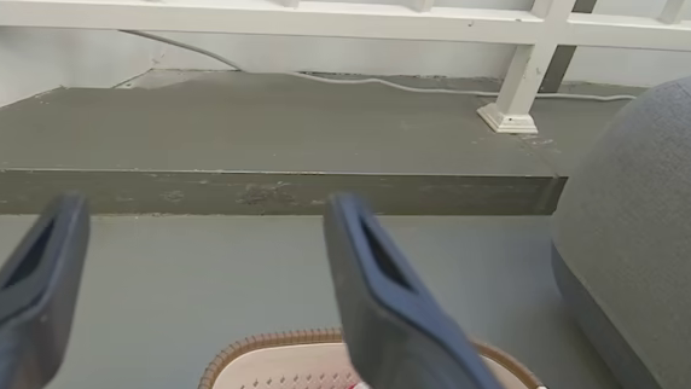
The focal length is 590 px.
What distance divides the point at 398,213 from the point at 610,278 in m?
0.312

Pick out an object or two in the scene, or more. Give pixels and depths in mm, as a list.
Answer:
- basket [260,379]: 520 mm

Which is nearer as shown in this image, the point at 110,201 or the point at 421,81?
the point at 110,201

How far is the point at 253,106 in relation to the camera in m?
0.974

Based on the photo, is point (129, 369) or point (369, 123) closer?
point (129, 369)

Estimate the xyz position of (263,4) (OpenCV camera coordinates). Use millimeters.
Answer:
(-112, -270, 825)

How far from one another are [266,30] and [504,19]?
355 millimetres

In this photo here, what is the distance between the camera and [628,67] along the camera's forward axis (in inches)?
51.98

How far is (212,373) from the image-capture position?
45.8 centimetres

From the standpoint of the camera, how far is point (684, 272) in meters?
0.600

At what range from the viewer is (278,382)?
20.98 inches

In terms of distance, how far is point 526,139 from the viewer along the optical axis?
3.455 ft

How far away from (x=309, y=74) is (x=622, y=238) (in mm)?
623

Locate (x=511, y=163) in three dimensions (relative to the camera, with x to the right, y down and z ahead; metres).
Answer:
(0.241, -0.048, 0.975)

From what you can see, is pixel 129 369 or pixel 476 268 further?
pixel 476 268

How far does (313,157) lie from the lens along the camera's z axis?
2.894 ft

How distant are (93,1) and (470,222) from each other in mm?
629

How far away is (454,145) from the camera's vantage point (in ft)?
3.238
